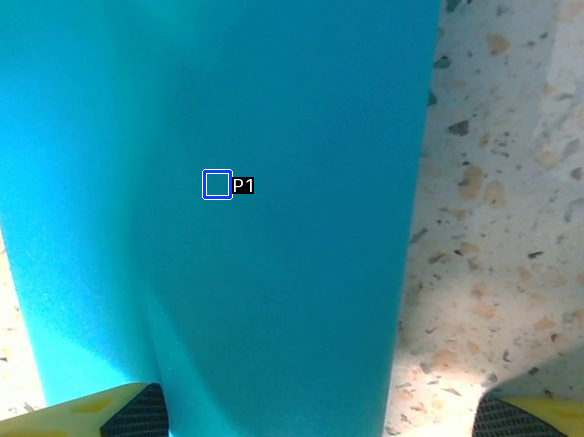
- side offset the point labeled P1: Left 0.8 inches
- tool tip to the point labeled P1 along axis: 0.2 inches
